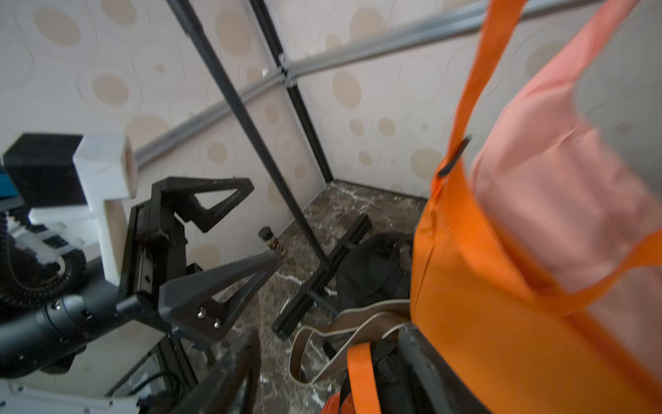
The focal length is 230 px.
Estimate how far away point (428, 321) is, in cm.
21.8
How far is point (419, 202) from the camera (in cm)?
70.8
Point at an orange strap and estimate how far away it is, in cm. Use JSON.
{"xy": [359, 360], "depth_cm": 35.3}
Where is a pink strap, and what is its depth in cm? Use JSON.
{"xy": [564, 69], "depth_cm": 15.1}
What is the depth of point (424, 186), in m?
0.725
